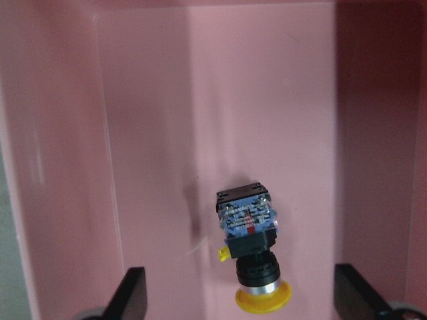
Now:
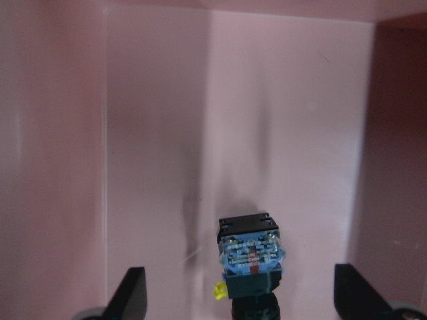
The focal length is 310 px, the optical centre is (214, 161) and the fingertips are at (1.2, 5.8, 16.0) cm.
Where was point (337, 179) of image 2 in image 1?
[318, 145]
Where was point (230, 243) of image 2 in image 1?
[226, 210]
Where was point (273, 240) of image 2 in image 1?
[264, 203]
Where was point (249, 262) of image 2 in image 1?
[245, 224]
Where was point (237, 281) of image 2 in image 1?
[237, 242]
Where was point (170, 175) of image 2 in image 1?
[169, 161]
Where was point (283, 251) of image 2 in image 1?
[274, 211]
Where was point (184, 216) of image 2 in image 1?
[186, 196]
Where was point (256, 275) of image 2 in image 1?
[253, 235]
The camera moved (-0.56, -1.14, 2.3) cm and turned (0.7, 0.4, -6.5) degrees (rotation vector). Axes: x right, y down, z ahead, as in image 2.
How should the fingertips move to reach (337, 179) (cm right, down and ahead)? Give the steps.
Match in image 1: (318, 145)
Lens distortion: small
With the camera's turn undone = (318, 145) rotated by (-0.7, -0.4, 6.5) degrees = (316, 161)
Shift in x = 316 − 337 = -21 px
Pixels from centre = 316 − 214 = 102 px
Depth = (focal length × move right − pixels from centre × move ahead) / shift = (310 × (-0.56) − 102 × 2.3) / (-21) = (-173.6 − 234.6) / (-21) = -408.2 / (-21) = 19.4 cm
Right of the camera = (x − centre x) × depth / focal length = (337 − 214) × 19.4 / 310 = 7.7 cm
Down from the camera = (y − centre y) × depth / focal length = (179 − 161) × 19.4 / 310 = 1.1 cm
Offset = (right, down, depth) − fingertips = (7.7, 1.1, 19.4) − (1.2, 5.8, 16.0) = (6.5, -4.7, 3.4) cm
Between the fingers? no
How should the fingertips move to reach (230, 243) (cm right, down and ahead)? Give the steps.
Match in image 1: (226, 210)
Lens distortion: small
With the camera's turn undone = (226, 210) rotated by (-0.7, -0.4, 6.5) degrees = (218, 215)
Shift in y = 215 − 243 = -28 px
Pixels from centre = 215 − 161 = 54 px
Depth = (focal length × move down − pixels from centre × move ahead) / shift = (310 × (-1.14) − 54 × 2.3) / (-28) = (-353.4 − 124.2) / (-28) = -477.6 / (-28) = 17.1 cm
Right of the camera = (x − centre x) × depth / focal length = (230 − 214) × 17.1 / 310 = 0.9 cm
Down from the camera = (y − centre y) × depth / focal length = (243 − 161) × 17.1 / 310 = 4.5 cm
Offset = (right, down, depth) − fingertips = (0.9, 4.5, 17.1) − (1.2, 5.8, 16.0) = (-0.3, -1.3, 1.1) cm
Between the fingers? maybe
